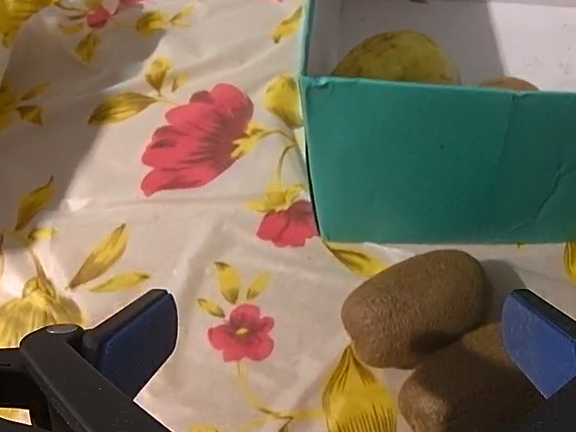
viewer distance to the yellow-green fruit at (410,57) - 29.0 centimetres
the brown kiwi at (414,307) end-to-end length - 6.4 centimetres
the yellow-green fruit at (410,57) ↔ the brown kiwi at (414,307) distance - 12.9 centimetres
